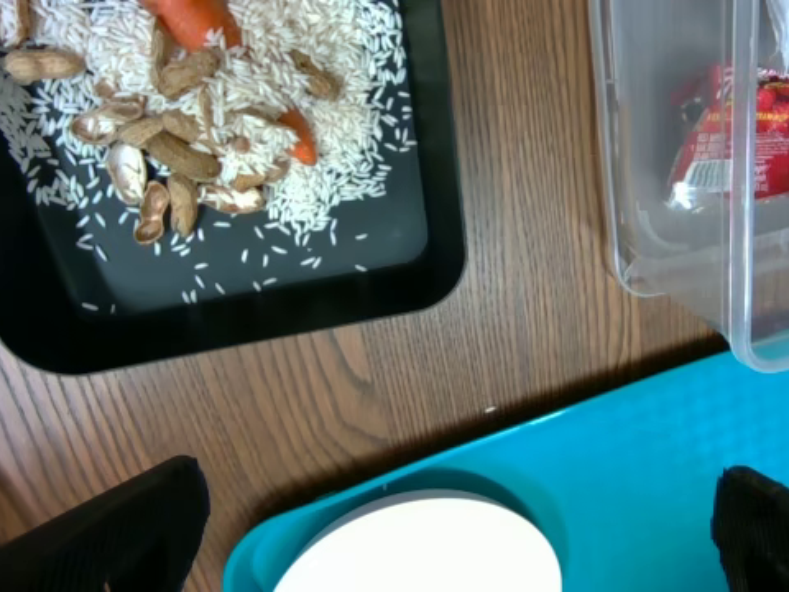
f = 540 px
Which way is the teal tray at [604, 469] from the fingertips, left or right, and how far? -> right: 9.2 cm
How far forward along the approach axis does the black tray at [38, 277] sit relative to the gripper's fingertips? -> 13.6 cm
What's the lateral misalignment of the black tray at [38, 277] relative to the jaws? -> left: 18.1 cm
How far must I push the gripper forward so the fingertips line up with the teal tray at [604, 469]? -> 19.3 cm
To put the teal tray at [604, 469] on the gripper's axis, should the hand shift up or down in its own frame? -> down
